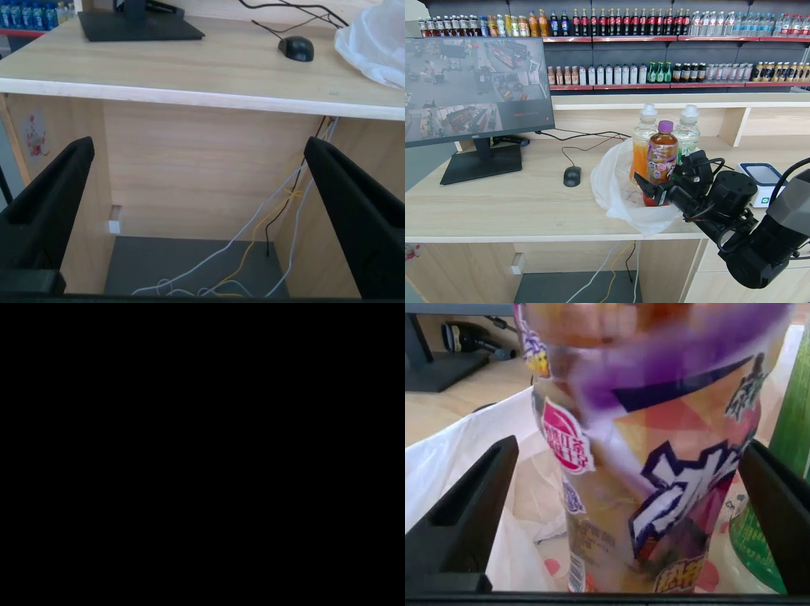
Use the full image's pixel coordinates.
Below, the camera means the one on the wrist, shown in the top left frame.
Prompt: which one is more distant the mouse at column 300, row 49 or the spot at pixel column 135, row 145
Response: The spot at pixel column 135, row 145 is the more distant one.

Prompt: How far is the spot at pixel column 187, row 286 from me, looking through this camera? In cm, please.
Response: I'd say 111.3 cm.

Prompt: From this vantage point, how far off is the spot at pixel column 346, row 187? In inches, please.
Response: Close to 4.2 in.

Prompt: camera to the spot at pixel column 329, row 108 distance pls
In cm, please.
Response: Looks like 35.9 cm.

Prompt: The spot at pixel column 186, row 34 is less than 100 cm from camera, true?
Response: yes

